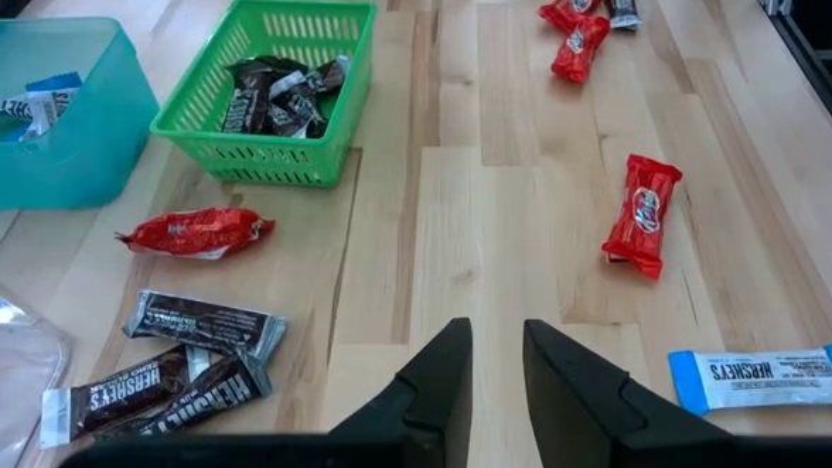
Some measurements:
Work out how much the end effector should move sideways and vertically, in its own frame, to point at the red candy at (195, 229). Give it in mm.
left by 171 millimeters and down by 23 millimeters

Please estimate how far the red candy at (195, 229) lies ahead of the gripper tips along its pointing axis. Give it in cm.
17.2 centimeters

